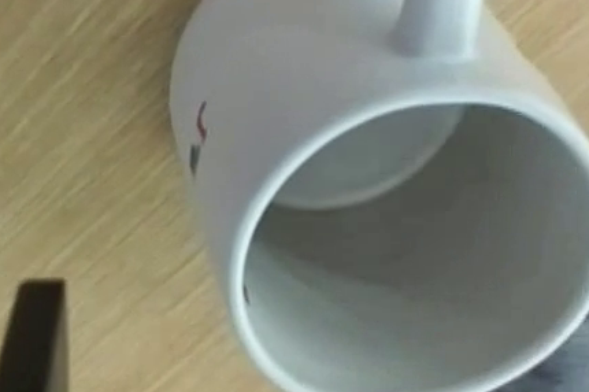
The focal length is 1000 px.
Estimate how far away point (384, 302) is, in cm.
27.4
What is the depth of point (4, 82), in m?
0.31
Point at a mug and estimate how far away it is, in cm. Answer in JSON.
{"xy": [303, 29], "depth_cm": 22.9}
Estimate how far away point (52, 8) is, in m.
0.30
